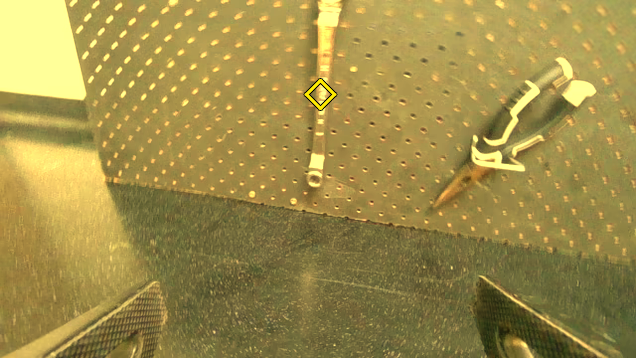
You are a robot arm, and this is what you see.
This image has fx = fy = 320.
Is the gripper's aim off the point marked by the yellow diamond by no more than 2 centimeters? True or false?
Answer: true
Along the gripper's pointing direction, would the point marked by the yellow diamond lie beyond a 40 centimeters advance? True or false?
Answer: false
